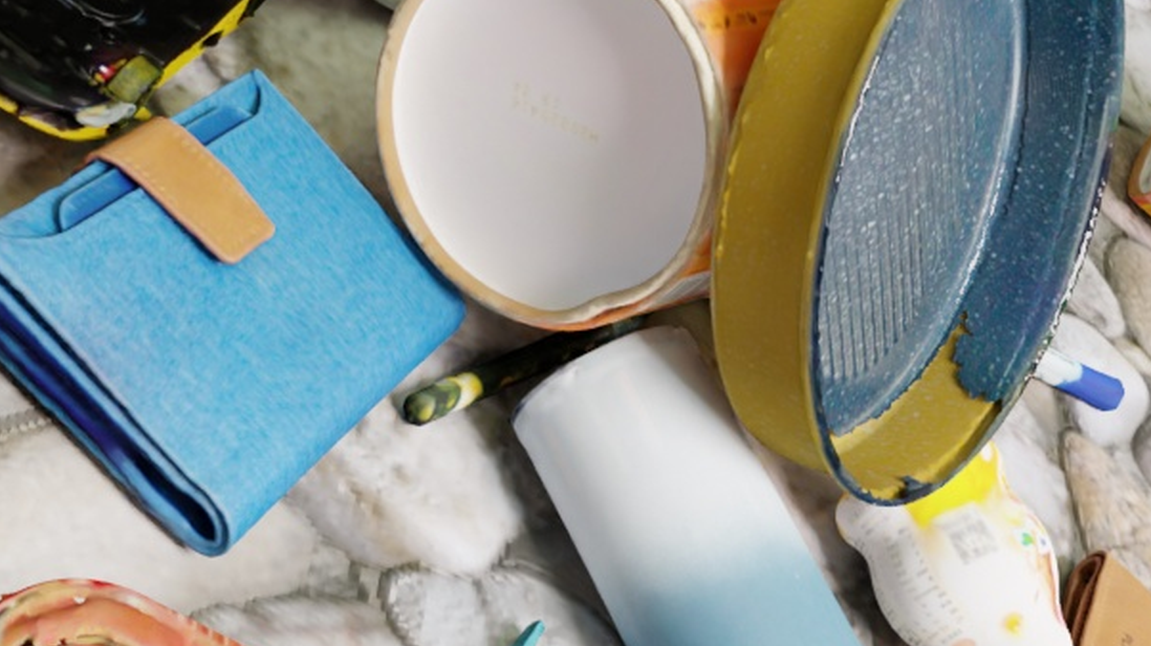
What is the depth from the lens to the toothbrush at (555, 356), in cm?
60.1
